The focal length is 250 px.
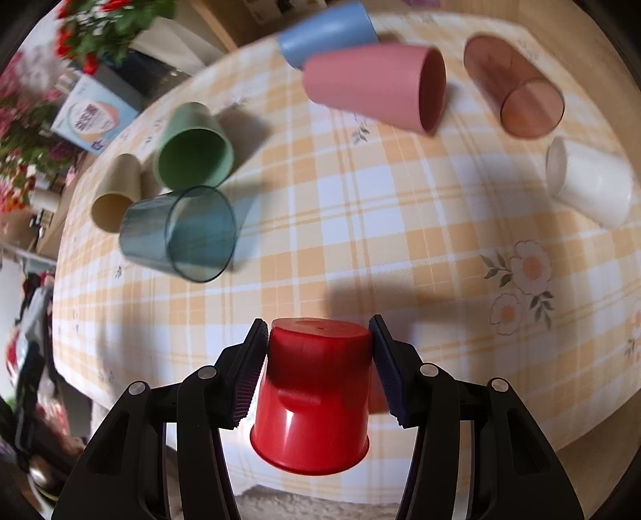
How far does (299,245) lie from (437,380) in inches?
5.19

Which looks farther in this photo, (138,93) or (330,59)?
(138,93)

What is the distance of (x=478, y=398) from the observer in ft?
0.201

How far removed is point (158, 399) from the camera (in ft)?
0.205

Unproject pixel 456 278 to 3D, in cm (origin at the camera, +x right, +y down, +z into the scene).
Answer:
(8.8, 0.8, 13.9)

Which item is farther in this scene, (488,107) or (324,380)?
(488,107)

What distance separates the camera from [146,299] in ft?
0.722

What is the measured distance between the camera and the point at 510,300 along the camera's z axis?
0.405 feet

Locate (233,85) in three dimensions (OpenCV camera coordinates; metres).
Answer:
(-0.118, -0.256, 0.268)

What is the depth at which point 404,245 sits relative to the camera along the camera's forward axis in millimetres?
154

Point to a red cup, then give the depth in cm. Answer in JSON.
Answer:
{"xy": [313, 396], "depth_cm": 8.7}

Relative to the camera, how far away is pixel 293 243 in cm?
17.9

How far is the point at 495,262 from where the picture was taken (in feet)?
0.433

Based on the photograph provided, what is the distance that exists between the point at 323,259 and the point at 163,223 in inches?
4.32

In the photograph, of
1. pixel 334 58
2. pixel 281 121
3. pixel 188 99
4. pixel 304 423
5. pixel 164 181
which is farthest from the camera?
pixel 188 99

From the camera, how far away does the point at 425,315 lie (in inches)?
5.53

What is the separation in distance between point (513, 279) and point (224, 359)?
171 mm

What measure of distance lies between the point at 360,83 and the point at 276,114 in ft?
0.375
